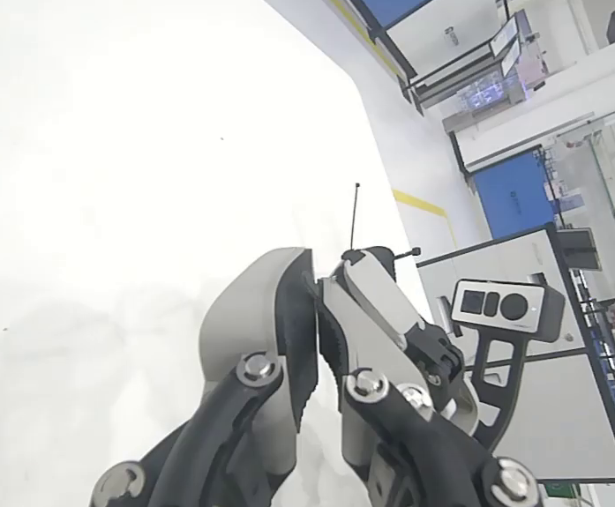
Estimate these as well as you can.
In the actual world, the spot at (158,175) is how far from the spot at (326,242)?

21.6 centimeters

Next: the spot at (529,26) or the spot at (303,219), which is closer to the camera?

the spot at (303,219)

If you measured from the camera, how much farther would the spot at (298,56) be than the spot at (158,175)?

26.6 centimeters

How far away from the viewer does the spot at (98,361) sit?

20.0 centimeters

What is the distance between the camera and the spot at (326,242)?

44.7 centimeters

